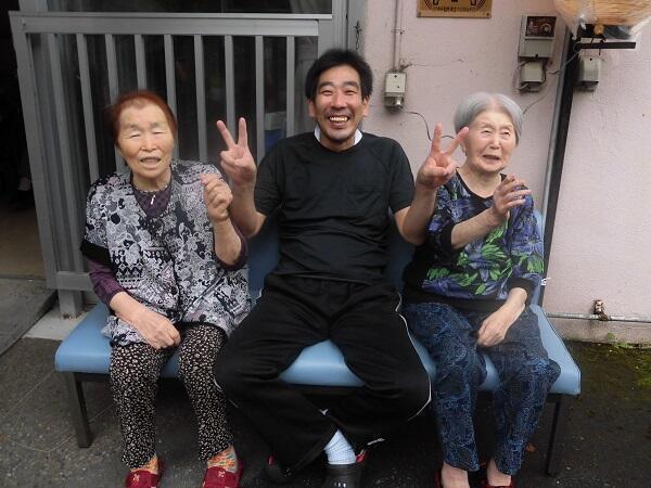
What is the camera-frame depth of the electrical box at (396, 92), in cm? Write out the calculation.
Edge pixels: (396, 71), (393, 108)
Real span across the view: about 14.6 cm
Span in the image = sqrt((396 - 393)^2 + (108 - 71)^2) = 37 px
Focal length: about 600 px
Depth = focal length * real span / span in the image = 600 * 14.6 / 37 = 236.8 cm
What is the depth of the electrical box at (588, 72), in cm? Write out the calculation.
Edge pixels: (590, 55), (587, 91)
Real span across the view: about 13.5 cm
Span in the image = sqrt((590 - 587)^2 + (91 - 55)^2) = 36 px
Depth = focal length * real span / span in the image = 600 * 13.5 / 36 = 225.0 cm
